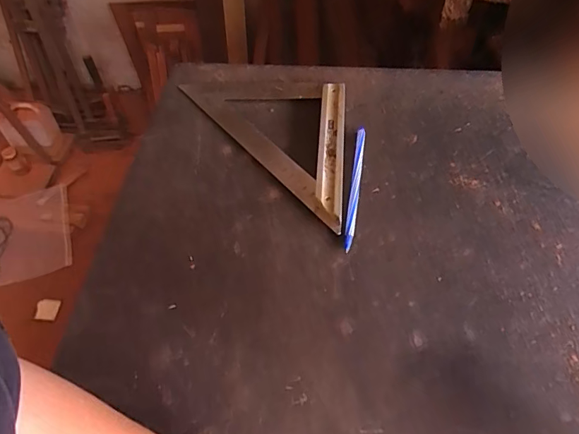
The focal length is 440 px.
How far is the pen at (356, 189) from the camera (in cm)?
41.4
